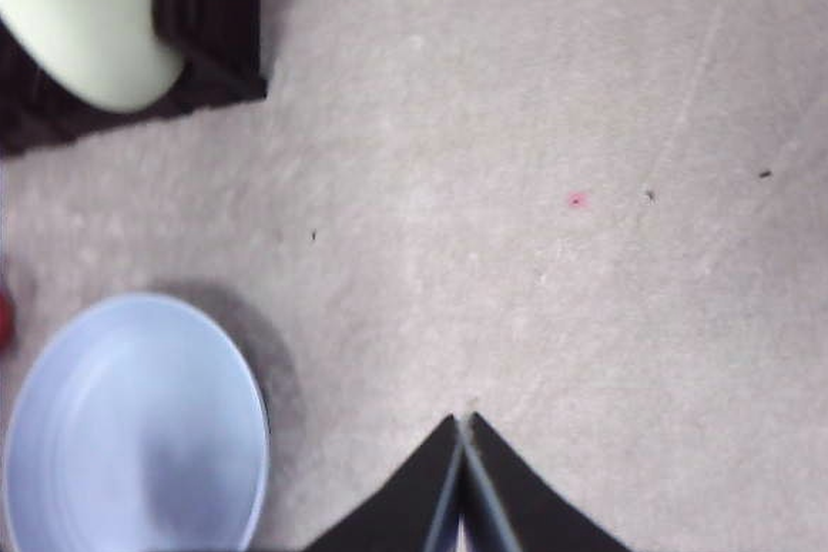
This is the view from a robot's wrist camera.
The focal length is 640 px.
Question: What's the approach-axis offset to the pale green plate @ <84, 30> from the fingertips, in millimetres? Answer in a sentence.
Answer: The forward distance from the fingertips along the gripper's pointing direction to the pale green plate @ <84, 30> is 218 mm.

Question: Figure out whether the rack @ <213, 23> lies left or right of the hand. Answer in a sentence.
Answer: Relative to the end effector, the rack @ <213, 23> falls on the left.

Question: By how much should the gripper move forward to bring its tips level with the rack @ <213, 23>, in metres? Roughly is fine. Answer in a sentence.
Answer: The approach-axis offset between the TCP and the rack @ <213, 23> is 0.30 m.

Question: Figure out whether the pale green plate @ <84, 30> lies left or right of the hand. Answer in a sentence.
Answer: In the photo, the pale green plate @ <84, 30> is found to the left of the gripper.

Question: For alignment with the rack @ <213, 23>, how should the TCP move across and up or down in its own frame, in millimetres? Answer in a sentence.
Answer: To center the rack @ <213, 23> on the tool axis, the gripper moves 149 mm left and 90 mm up.

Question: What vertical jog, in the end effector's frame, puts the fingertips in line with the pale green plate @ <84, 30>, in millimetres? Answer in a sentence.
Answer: For the arm to point straight at the pale green plate @ <84, 30>, its up/down shift in gripper coordinates is 84 mm up.

